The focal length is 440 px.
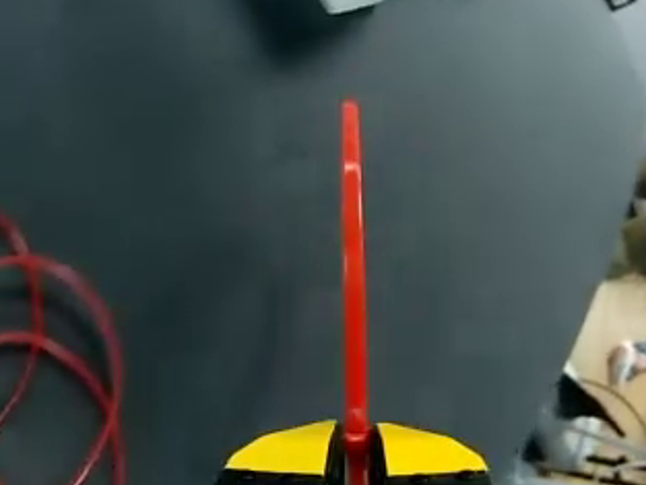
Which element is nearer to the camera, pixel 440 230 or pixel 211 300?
pixel 211 300

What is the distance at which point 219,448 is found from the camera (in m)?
0.220

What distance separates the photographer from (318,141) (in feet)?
0.914

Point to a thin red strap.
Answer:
(353, 269)

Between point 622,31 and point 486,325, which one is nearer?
point 486,325

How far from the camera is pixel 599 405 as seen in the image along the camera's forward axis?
93.6 cm

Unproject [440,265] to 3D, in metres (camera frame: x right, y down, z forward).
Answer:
(0.088, 0.017, 0.319)

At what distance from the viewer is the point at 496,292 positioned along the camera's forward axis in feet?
1.143

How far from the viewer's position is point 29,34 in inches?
7.46

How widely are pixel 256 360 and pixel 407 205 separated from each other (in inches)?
6.03

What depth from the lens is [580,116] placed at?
0.490m

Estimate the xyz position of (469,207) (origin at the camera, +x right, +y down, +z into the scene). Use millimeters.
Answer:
(120, -29, 344)

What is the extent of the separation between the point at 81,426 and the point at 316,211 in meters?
0.186

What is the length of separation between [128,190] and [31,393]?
11.8cm

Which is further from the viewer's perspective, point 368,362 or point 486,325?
point 486,325

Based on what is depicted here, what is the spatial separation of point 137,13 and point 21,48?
7.5 centimetres

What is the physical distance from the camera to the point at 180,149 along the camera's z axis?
23.2 cm

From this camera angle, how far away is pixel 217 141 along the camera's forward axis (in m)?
0.244
